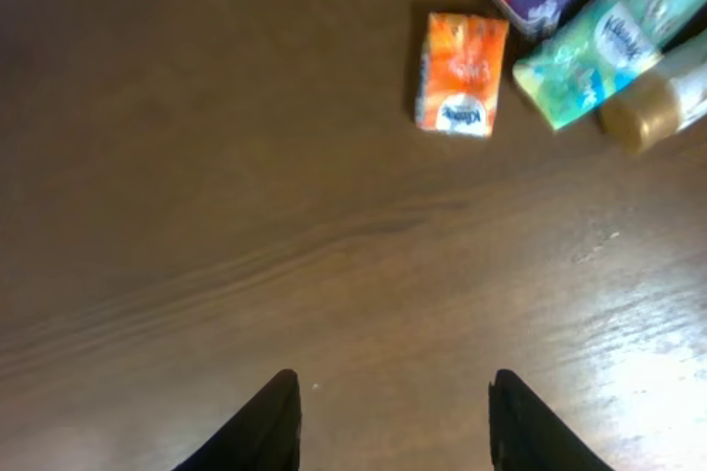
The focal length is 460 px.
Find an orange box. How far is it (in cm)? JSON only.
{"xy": [466, 37], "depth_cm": 31.1}
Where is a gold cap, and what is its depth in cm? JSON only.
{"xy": [639, 115], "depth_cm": 29.0}
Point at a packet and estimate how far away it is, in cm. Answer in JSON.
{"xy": [585, 64], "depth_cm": 29.4}
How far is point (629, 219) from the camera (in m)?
0.350
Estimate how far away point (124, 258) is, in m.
0.388
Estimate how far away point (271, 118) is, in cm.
35.9
